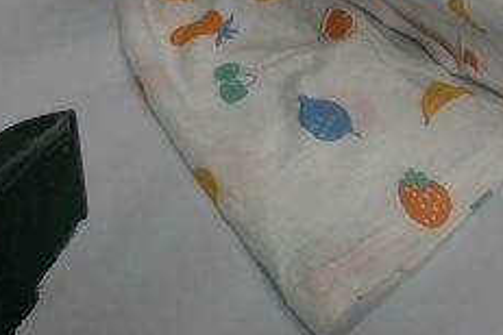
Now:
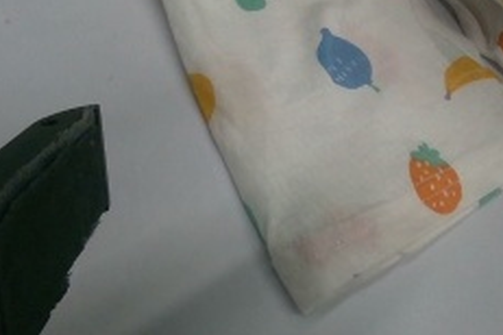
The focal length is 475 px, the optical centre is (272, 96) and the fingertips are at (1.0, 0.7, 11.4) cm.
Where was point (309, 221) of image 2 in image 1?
[312, 262]
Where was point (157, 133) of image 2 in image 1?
[176, 223]
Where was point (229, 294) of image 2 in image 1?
out of view
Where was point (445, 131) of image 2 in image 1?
[428, 153]
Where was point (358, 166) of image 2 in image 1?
[350, 205]
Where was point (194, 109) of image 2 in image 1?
[205, 197]
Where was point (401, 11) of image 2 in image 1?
[368, 60]
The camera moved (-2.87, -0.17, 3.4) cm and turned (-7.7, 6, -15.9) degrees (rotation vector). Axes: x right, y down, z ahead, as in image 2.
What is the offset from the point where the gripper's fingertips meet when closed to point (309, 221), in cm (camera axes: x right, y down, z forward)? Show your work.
Same point in image 1: (312, 262)
Lens distortion: small
Without the rotation = (312, 262) rotated by (7.7, -6, 15.9) degrees = (225, 192)
Shift in x = 225 − 309 = -84 px
Pixels from centre = 225 − 272 = -47 px
Depth = (focal length × move right − pixels from centre × move ahead) / shift = (475 × (-2.87) − (-47) × 3.4) / (-84) = (-1363.25 − (-159.8)) / (-84) = -1203.45 / (-84) = 14.3 cm
Right of the camera = (x − centre x) × depth / focal length = (309 − 272) × 14.3 / 475 = 1.1 cm
Down from the camera = (y − centre y) × depth / focal length = (221 − 96) × 14.3 / 475 = 3.8 cm
Offset = (right, down, depth) − fingertips = (1.1, 3.8, 14.3) − (1.0, 0.7, 11.4) = (0.1, 3.1, 2.9) cm
Between the fingers? no
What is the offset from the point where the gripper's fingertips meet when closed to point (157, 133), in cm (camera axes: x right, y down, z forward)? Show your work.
Same point in image 1: (176, 223)
Lens distortion: small
Without the rotation = (176, 223) rotated by (7.7, -6, 15.9) degrees = (103, 122)
Shift in x = 103 − 157 = -54 px
Pixels from centre = 103 − 272 = -169 px
Depth = (focal length × move right − pixels from centre × move ahead) / shift = (475 × (-2.87) − (-169) × 3.4) / (-54) = (-1363.25 − (-574.6)) / (-54) = -788.65 / (-54) = 14.6 cm
Right of the camera = (x − centre x) × depth / focal length = (157 − 272) × 14.6 / 475 = -3.5 cm
Down from the camera = (y − centre y) × depth / focal length = (133 − 96) × 14.6 / 475 = 1.1 cm
Offset = (right, down, depth) − fingertips = (-3.5, 1.1, 14.6) − (1.0, 0.7, 11.4) = (-4.5, 0.4, 3.2) cm
Between the fingers? no
